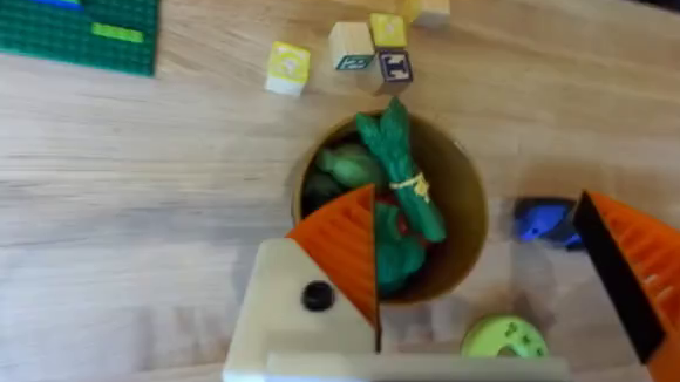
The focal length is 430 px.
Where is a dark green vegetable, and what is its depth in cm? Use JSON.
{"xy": [403, 170], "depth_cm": 31.6}
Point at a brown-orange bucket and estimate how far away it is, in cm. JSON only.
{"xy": [470, 205], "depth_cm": 33.0}
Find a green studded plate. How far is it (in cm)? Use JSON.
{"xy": [81, 28], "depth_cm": 34.2}
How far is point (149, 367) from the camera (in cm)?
31.8
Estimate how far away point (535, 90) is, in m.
0.507
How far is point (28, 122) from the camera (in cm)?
32.1
